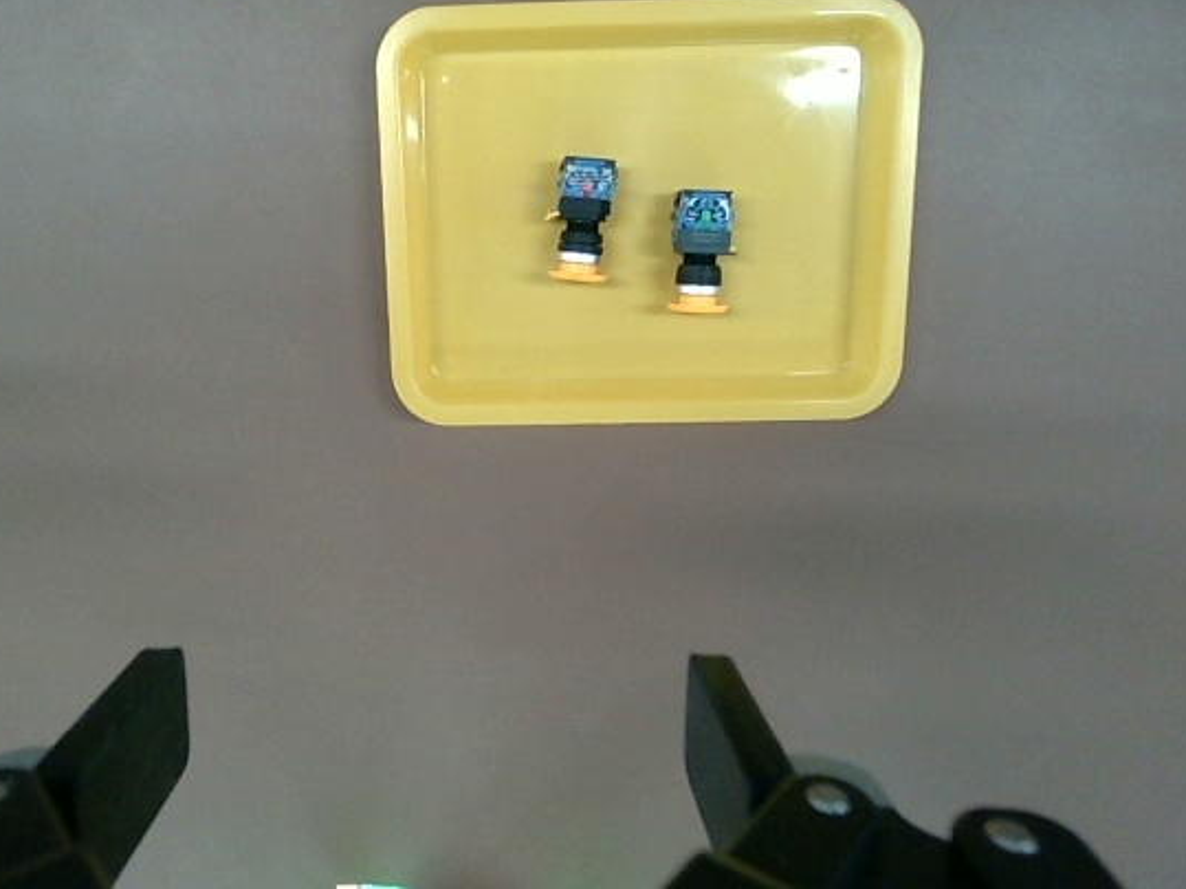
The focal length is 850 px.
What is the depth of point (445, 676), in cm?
63.4
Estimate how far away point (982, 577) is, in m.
0.601
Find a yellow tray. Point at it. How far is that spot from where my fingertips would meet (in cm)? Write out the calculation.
Where the fingertips would meet: pixel (444, 674), depth ≈ 16.4 cm
Yellow tray: pixel (782, 102), depth ≈ 54.6 cm
Forward = object depth − fingertip depth = 54.6 − 16.4 = 38.2 cm
Right of the fingertips ≈ 19.2 cm
Down from the fingertips ≈ -22.9 cm
Total distance = √(forward² + right² + down²) = √(38.2² + 19.2² + (-22.9)²) = 48.5 cm
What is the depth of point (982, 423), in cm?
58.0
